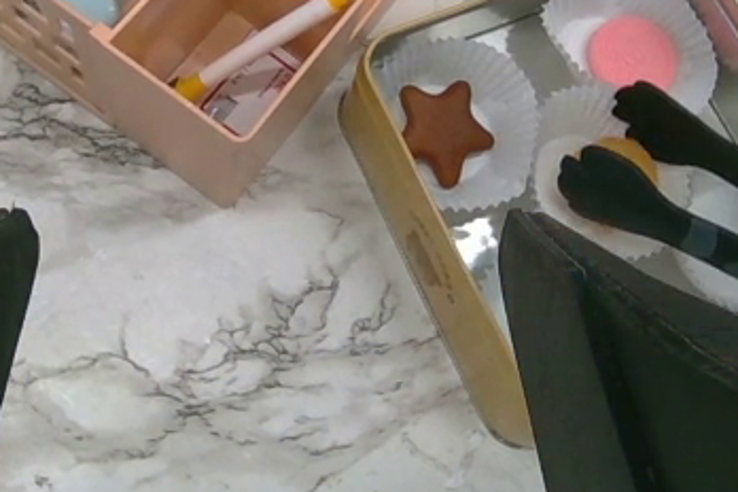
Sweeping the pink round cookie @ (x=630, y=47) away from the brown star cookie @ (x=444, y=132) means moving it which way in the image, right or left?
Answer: right
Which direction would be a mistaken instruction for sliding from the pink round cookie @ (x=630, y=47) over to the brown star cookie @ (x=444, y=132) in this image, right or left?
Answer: right
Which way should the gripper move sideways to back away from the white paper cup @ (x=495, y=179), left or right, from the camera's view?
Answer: left
